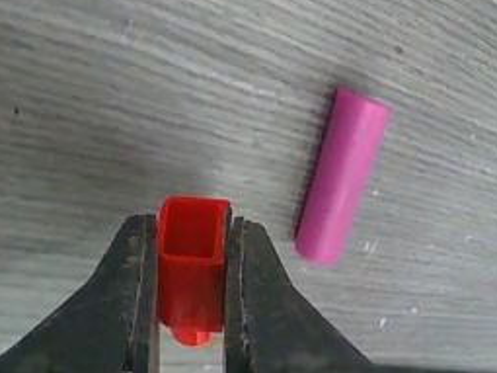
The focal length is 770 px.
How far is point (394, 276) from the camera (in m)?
0.217
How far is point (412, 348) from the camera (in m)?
0.242
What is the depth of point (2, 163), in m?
0.132
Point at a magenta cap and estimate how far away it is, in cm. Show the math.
Location: (342, 176)
Edges: (312, 170), (365, 184)
Apparent span = sqrt((365 - 312)^2 + (184 - 170)^2) = 55 px
True span: about 1.2 cm
Distance from the camera = focal length * true span / apparent span = 770 * 1.2 / 55 = 16.8 cm
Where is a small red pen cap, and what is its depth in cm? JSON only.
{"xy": [197, 260], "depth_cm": 12.5}
